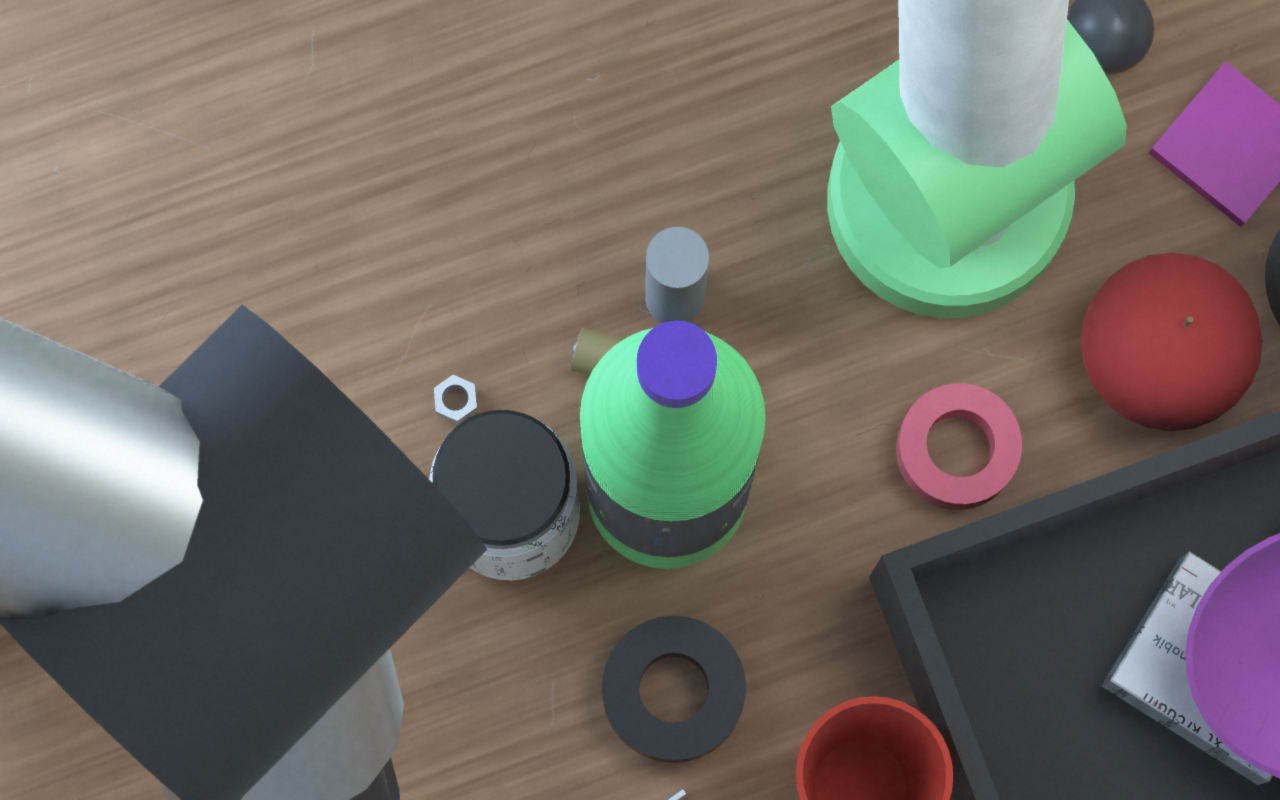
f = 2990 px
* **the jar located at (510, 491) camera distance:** 4.3 ft
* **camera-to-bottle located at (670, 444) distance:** 3.9 ft
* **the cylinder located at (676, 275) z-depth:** 4.4 ft
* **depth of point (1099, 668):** 4.6 ft
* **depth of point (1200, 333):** 4.4 ft
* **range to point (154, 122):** 4.7 ft
